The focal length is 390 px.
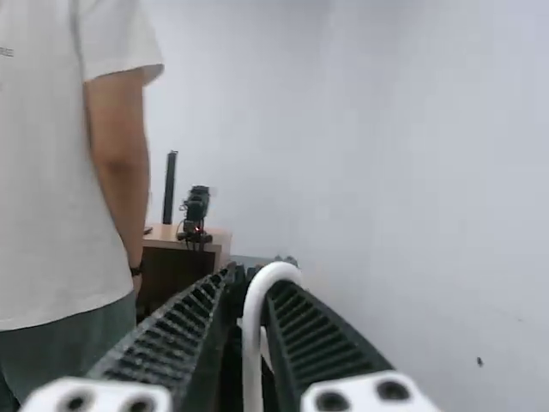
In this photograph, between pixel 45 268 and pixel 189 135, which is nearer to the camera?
pixel 45 268

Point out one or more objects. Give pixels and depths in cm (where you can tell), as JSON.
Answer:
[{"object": "plain pale wall", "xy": [412, 129]}, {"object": "brown wooden desk", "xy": [162, 234], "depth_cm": 114.0}, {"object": "curved white band", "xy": [256, 300]}]

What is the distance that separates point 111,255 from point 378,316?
849 mm

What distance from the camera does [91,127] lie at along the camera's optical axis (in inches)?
22.63

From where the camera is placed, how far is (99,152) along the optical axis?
1.901 feet

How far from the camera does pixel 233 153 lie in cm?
178.6

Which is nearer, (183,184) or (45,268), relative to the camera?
(45,268)

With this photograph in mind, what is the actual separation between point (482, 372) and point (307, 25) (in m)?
1.567

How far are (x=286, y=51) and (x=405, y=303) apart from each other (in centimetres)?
125.8

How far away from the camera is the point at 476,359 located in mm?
781

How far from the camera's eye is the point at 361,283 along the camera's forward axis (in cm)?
130.8

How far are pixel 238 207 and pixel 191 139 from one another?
37.4 centimetres

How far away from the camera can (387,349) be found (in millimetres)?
1120

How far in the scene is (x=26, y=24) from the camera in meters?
0.502

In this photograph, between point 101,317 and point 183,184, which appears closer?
point 101,317

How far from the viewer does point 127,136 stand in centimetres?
58.4

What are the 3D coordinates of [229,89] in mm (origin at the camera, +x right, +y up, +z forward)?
(-186, 514, 1784)

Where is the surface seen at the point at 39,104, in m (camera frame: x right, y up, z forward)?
(-0.308, 0.130, 0.522)
